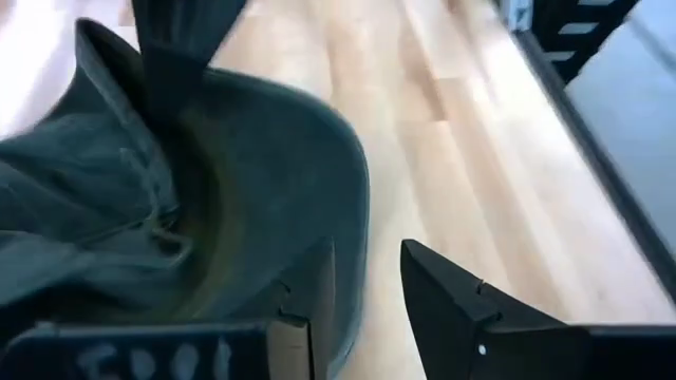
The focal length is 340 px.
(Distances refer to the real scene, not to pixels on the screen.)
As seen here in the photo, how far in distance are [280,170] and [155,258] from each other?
0.082m

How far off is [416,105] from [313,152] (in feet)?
0.349

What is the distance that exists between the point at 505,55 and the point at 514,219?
16.9cm

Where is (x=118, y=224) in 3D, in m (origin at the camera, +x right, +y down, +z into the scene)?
(-0.123, 0.017, 0.187)

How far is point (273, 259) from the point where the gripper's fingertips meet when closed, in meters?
0.097

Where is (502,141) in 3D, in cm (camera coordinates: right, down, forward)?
(12.0, -3.8, 25.4)

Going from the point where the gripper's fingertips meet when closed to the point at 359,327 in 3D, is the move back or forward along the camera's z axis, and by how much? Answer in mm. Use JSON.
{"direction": "forward", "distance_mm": 71}

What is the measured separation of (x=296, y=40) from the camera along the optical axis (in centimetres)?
29.5

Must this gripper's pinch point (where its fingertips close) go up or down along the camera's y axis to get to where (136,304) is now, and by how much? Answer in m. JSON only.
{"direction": "down", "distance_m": 0.037}

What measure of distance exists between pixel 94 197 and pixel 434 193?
0.203m

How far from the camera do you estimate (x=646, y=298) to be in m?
0.200

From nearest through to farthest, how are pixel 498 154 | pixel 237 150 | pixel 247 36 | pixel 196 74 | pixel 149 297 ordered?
pixel 196 74, pixel 149 297, pixel 237 150, pixel 498 154, pixel 247 36

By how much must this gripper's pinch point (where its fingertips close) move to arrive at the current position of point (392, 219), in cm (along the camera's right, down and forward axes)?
(2.2, -0.3, 10.5)

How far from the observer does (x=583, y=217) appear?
0.225 m

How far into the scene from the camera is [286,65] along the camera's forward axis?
0.279 meters

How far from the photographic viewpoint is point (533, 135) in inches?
10.21

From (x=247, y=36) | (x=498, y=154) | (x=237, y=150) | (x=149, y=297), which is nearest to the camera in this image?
(x=149, y=297)

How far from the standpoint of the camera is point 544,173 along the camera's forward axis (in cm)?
24.2

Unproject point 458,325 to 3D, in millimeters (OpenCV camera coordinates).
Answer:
(23, 26, 68)

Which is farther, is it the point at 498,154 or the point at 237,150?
the point at 498,154

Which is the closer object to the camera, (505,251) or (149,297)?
(149,297)

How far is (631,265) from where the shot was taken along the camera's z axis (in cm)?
21.0

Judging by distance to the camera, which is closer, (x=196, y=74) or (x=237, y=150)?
(x=196, y=74)

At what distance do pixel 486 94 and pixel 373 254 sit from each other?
6.79 inches

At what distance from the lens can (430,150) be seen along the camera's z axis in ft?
0.803

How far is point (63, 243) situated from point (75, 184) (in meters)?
0.034

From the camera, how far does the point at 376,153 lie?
9.44 inches
